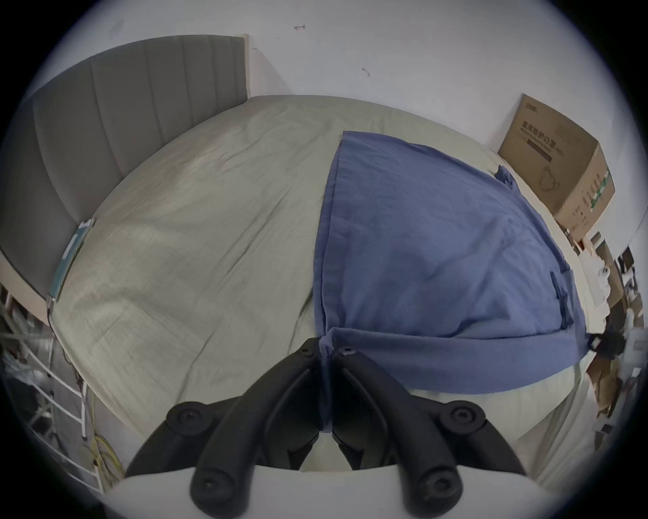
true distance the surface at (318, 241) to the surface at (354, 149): 8.8 inches
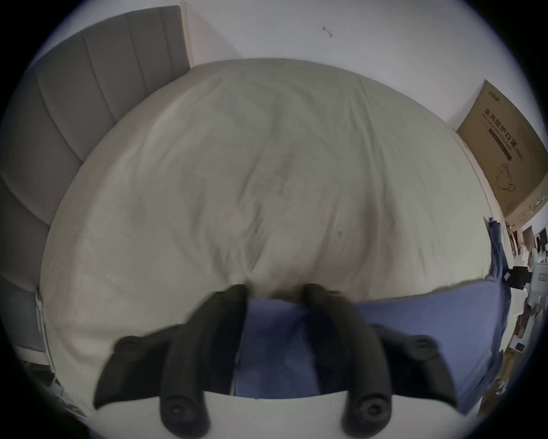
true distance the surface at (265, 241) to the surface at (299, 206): 1.3 inches
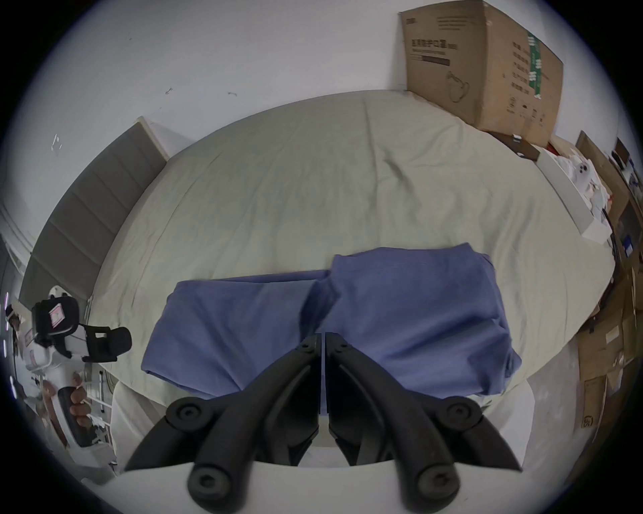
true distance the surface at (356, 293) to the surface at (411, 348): 3.1 inches
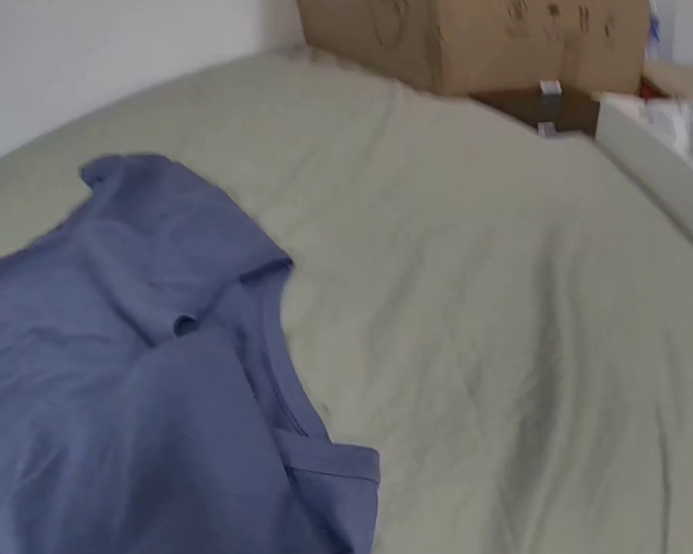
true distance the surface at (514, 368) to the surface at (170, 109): 28.8 inches
